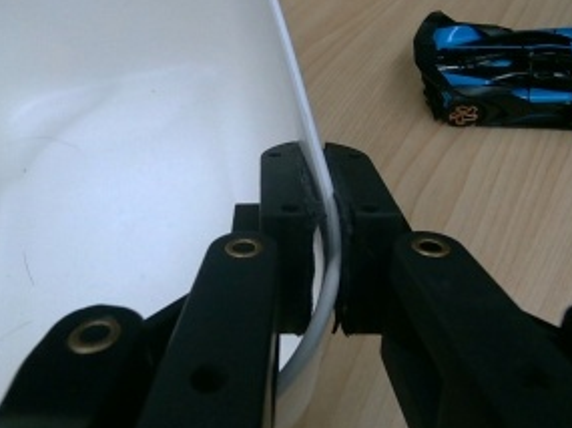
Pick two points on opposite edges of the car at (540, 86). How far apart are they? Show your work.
Real size ~ 5.9 cm
Opposite edges: (537, 127), (545, 29)
Size in pixels = sqrt((545 - 537)**2 + (127 - 29)**2) = 98 px
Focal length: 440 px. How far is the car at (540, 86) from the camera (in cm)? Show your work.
Distance = focal length * real size / size in pixels = 440 * 5.9 / 98 = 26.5 cm
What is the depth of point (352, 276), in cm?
8.7
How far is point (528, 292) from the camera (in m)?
0.218
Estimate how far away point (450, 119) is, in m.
0.267
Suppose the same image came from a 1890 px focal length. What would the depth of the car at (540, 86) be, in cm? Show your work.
Distance = focal length * real size / size in pixels = 1890 * 5.9 / 98 = 113.8 cm
